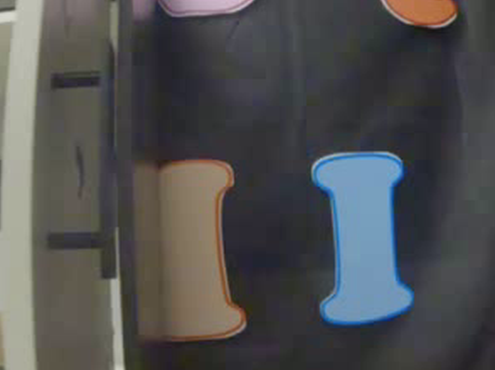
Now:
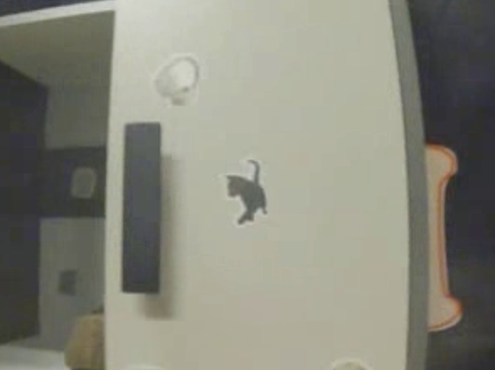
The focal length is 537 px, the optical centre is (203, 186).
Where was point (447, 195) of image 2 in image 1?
[223, 208]
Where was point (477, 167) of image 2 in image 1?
[254, 180]
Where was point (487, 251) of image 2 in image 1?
[271, 261]
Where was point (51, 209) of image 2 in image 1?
out of view
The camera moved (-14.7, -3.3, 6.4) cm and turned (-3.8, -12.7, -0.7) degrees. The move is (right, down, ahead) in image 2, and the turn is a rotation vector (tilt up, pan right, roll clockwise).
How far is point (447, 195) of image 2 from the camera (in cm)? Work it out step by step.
In image 1: (223, 208)
Lens distortion: too large to triangulate
Depth ~ 75.8 cm
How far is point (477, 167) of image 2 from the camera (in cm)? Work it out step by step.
In image 1: (254, 180)
Lens distortion: too large to triangulate
Depth ~ 74.9 cm
